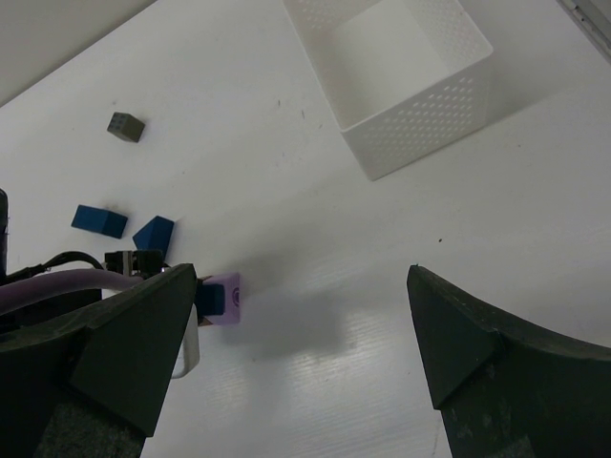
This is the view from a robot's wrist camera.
**Question:** Looking at this photo's reflection in a mirror, which side of the picture is the dark blue block at (94, 219) on, left or right?
**Answer:** right

**Question:** Taking leftward in the camera view as positive, is the sideways position of the dark blue block at (94, 219) minus that of the gripper positive or negative?
**Answer:** positive

**Question:** Hit the white perforated tray at (402, 66) from its left side, as seen in the image: would it move toward the picture's middle?
**Answer:** no

